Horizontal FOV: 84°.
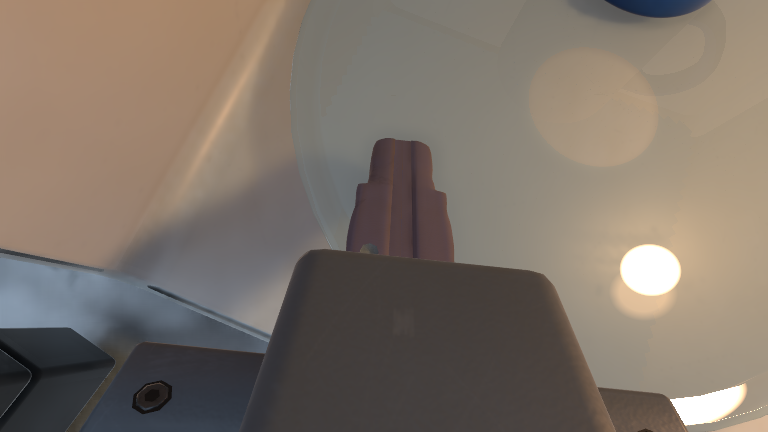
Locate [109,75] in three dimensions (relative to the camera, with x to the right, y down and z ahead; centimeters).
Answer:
(-7.8, -4.0, 12.2)

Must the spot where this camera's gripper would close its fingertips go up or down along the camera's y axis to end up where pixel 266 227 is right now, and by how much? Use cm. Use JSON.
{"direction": "down", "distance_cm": 2.7}

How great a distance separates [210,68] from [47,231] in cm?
8.2

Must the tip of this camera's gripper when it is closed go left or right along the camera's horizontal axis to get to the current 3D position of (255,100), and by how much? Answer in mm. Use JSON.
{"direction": "left", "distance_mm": 63}

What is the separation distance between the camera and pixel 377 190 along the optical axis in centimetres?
12.7

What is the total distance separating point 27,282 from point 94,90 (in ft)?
0.47

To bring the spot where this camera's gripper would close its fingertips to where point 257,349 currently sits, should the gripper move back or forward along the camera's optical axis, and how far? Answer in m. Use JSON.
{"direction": "forward", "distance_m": 0.036}

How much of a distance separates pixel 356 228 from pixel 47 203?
0.09 m

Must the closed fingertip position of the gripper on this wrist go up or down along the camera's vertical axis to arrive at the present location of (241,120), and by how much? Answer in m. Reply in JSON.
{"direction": "up", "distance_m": 0.020}

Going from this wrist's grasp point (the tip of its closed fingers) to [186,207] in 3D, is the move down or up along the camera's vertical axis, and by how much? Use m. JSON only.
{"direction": "down", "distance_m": 0.019}

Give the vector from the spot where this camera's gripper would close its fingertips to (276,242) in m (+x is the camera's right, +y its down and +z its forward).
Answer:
(-0.050, 0.033, 0.007)

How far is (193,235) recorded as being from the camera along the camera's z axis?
0.17 m

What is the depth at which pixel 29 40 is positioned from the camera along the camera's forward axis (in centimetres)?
9.6

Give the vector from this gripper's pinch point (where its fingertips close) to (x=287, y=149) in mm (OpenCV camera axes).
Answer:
(-48, -7, 17)

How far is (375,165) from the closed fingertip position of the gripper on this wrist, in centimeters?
2.6

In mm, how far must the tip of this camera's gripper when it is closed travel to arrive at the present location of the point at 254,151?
65

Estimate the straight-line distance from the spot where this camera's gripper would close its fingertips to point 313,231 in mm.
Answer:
47

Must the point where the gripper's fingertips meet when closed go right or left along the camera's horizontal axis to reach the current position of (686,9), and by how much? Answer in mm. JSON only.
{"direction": "right", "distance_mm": 127}

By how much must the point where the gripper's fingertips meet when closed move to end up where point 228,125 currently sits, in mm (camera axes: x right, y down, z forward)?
(-74, -17, 17)

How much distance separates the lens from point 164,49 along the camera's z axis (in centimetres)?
13.9
